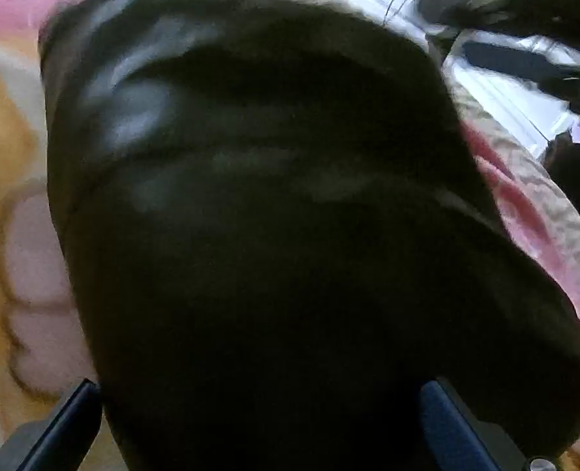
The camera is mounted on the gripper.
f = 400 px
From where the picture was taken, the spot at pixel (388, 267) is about 12.3 centimetres away.
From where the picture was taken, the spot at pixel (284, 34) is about 16.8 centimetres away.
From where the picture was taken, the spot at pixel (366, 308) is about 11.3 centimetres away.
